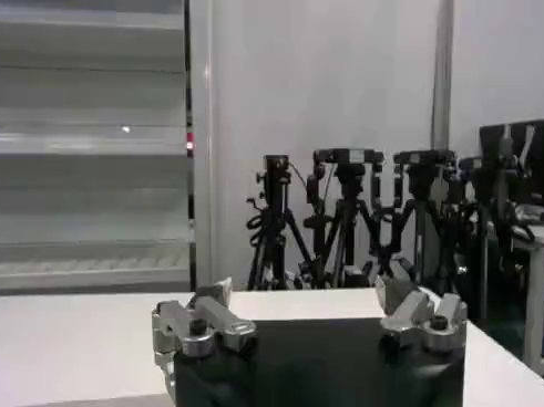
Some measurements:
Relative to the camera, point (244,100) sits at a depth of 163.0 cm.
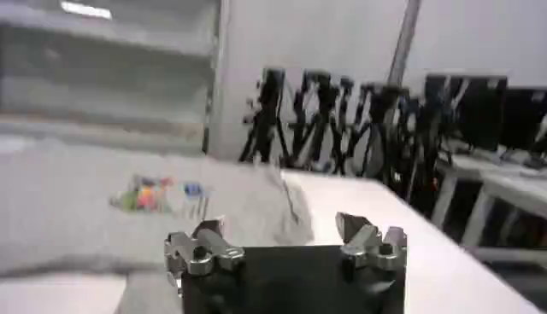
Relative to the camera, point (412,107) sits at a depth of 140.5 cm.
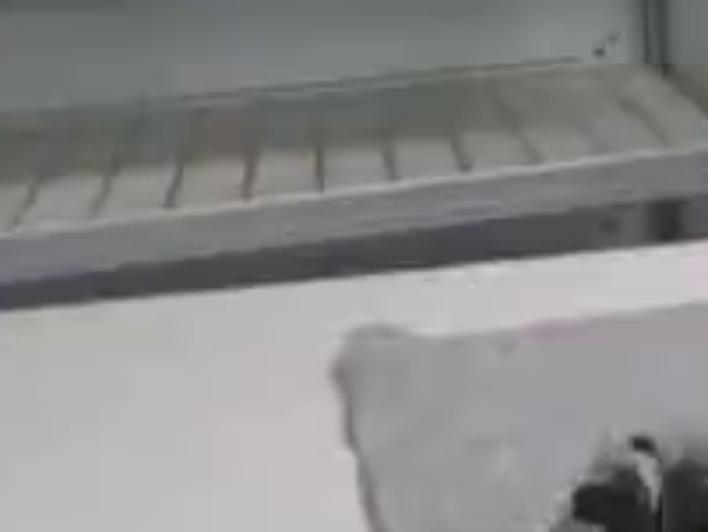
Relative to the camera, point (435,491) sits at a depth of 38.9 cm.
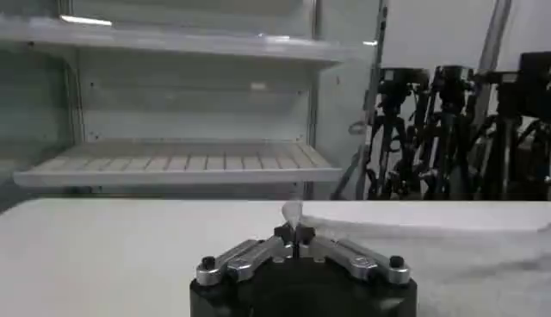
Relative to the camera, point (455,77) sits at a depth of 106.9 cm.
